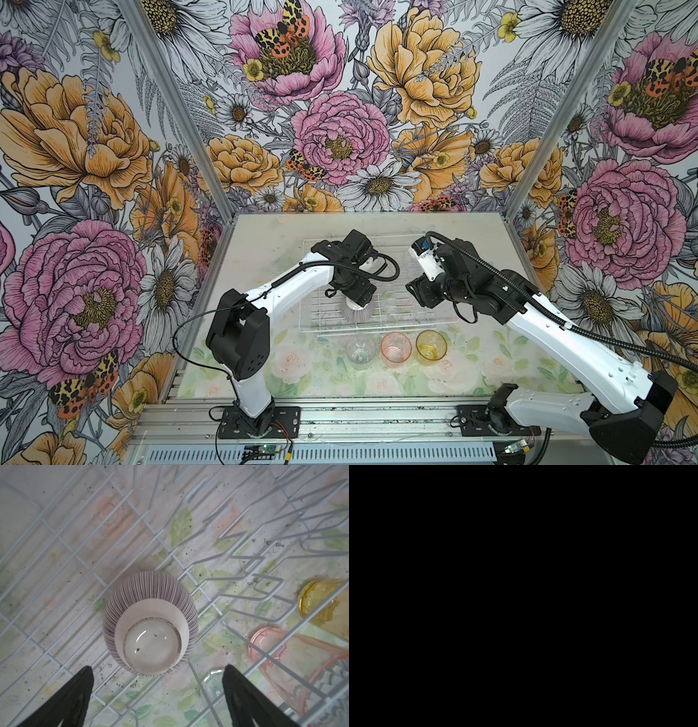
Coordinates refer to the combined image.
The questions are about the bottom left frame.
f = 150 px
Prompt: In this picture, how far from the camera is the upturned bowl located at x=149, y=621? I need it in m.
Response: 0.118 m.

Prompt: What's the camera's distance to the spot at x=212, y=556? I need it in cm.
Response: 20.6 cm.

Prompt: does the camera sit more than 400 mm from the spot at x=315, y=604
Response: No.

